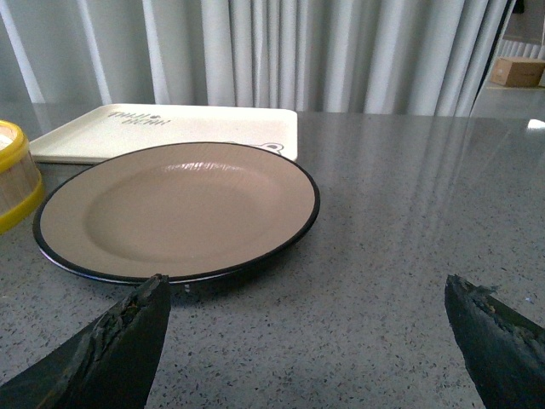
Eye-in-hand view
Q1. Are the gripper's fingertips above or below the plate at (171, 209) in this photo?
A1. The gripper's fingertips appear below the plate at (171, 209) in the photo.

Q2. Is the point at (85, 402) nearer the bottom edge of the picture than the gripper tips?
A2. Yes.

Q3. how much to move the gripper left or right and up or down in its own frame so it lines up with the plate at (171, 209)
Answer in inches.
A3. It's 4.1 in to the left and 3.6 in down.

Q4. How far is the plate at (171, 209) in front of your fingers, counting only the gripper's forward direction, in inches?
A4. Approximately 7.9 in.

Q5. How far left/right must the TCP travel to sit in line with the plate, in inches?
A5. It's 4.1 in to the left.

